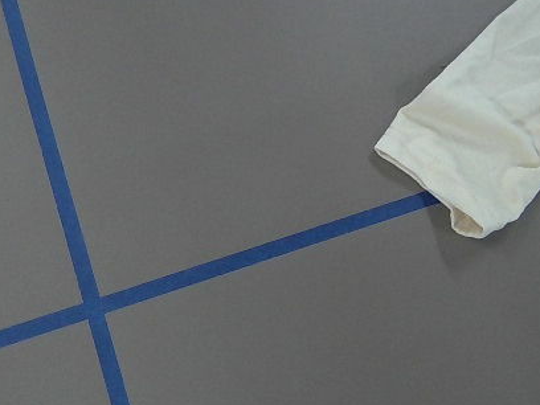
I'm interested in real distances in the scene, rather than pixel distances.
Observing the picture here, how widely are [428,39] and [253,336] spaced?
0.737 ft

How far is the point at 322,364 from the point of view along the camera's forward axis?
1.218 ft

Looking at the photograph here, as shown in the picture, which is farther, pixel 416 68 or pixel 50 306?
pixel 416 68

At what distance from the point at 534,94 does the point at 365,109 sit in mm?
112

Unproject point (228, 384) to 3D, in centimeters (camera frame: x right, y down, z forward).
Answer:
(-2.4, 10.7, 36.6)

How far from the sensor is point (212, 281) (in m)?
0.374

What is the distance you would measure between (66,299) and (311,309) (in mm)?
145

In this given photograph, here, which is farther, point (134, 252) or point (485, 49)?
point (485, 49)

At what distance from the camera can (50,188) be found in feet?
1.237

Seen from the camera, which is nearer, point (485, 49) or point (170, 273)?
point (170, 273)

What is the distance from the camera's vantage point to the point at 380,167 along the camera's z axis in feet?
1.282

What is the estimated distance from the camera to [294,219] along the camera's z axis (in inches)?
15.07

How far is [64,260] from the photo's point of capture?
0.371 meters

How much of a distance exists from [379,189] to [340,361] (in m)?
0.108

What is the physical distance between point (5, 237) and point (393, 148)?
242 mm

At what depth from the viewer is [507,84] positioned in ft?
1.313

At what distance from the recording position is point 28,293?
14.46 inches

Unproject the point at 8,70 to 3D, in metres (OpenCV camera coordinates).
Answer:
(-0.163, -0.082, 0.386)

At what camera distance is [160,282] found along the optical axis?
373 millimetres

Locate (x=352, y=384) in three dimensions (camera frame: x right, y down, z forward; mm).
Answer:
(49, 109, 370)

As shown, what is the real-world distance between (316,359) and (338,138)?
137 mm
